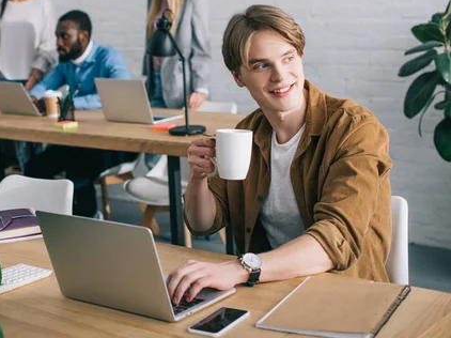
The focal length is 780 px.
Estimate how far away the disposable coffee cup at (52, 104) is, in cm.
396.1
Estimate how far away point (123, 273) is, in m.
1.498
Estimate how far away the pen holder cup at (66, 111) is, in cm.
370.7
